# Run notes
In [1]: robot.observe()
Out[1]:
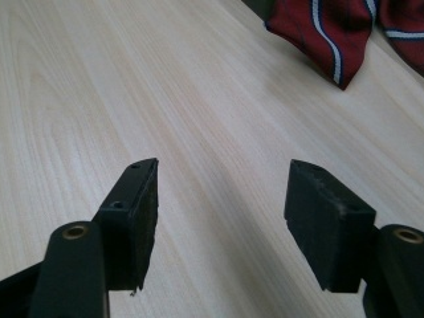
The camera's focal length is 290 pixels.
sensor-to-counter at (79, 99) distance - 8 inches
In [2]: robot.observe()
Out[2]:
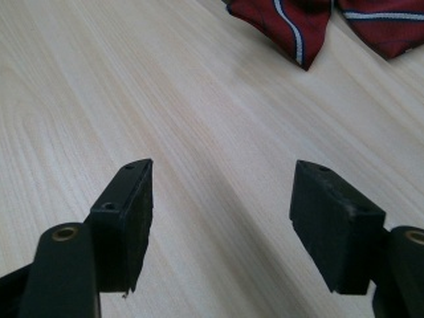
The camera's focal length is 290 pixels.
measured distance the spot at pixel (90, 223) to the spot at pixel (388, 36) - 8 inches
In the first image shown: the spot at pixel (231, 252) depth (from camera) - 6 inches
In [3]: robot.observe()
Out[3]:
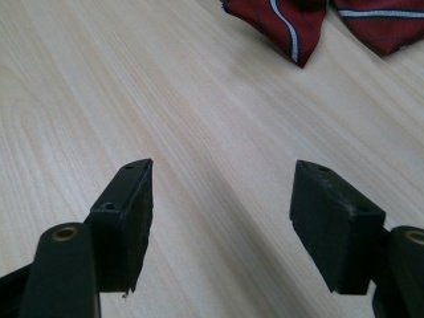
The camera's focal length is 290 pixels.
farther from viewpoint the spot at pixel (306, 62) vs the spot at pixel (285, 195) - the spot at pixel (306, 62)
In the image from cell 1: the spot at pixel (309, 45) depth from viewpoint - 6 inches
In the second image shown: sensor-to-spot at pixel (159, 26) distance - 8 inches
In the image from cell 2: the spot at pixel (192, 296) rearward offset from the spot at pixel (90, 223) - 3 inches
